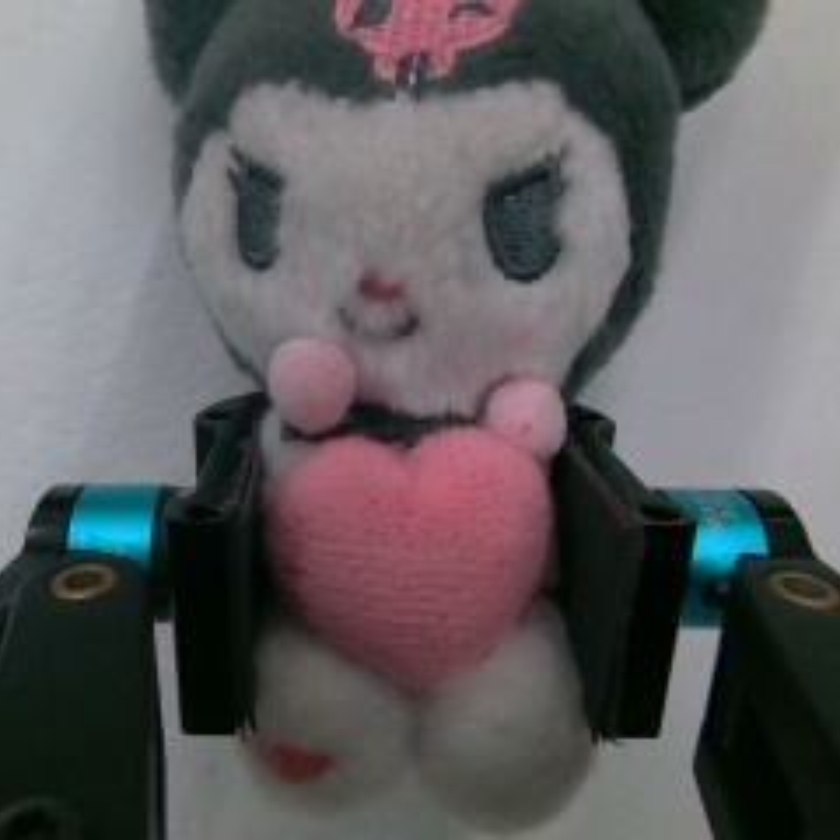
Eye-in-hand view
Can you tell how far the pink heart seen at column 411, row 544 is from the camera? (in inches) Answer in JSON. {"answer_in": 2.6}
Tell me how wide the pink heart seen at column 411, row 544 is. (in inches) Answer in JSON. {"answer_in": 1.0}
